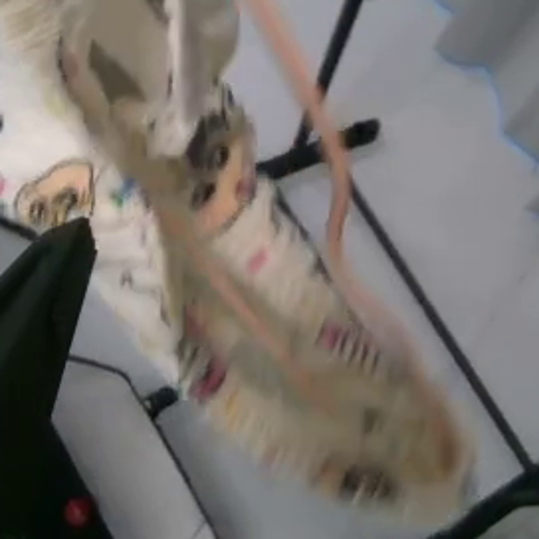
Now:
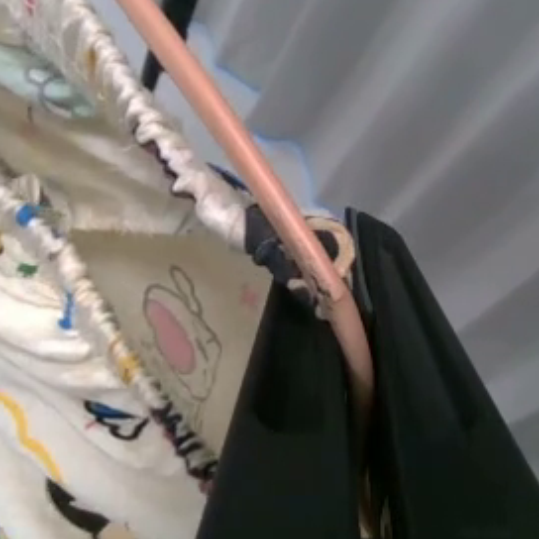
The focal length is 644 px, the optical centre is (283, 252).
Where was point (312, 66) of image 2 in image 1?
out of view
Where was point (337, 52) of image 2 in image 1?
out of view
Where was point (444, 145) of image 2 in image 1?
out of view
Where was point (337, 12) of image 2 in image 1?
out of view
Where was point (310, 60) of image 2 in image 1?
out of view
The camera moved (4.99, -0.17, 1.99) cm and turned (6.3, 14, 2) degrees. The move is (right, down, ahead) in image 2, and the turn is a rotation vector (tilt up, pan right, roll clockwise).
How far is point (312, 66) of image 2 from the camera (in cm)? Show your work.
In image 1: out of view, so can't triangulate
Estimated depth ≈ 145.4 cm
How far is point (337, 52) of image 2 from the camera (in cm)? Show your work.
In image 1: out of view, so can't triangulate
Estimated depth ≈ 138.7 cm
